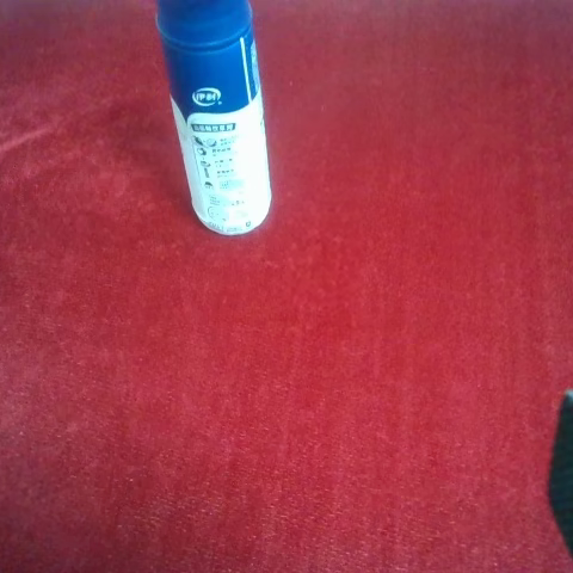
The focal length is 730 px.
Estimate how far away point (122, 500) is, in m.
0.38
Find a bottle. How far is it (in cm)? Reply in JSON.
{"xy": [219, 133], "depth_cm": 39.2}
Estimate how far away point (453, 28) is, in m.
0.57
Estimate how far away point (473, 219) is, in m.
0.47
